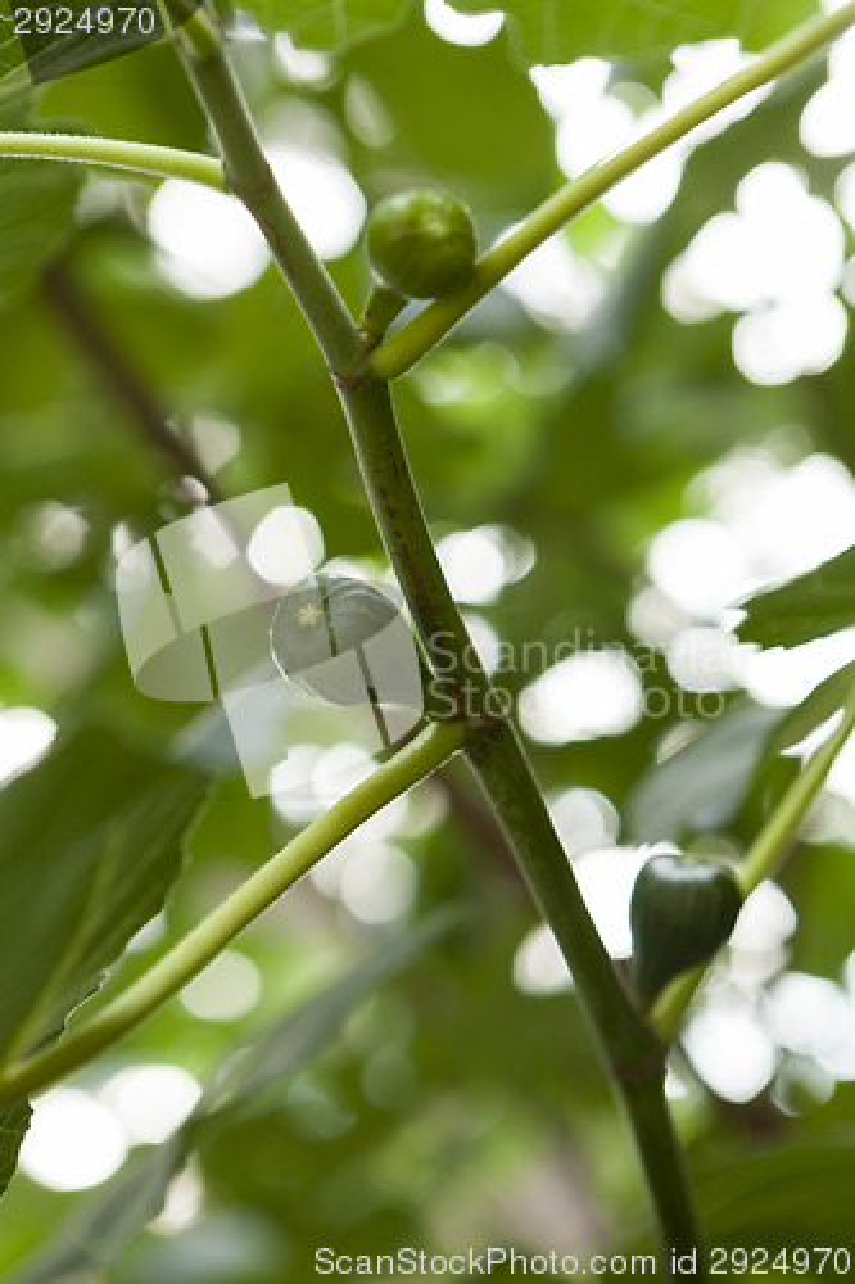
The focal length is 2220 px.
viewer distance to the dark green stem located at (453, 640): 38.9 cm
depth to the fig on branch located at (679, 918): 43.1 cm
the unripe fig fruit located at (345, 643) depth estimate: 39.8 cm
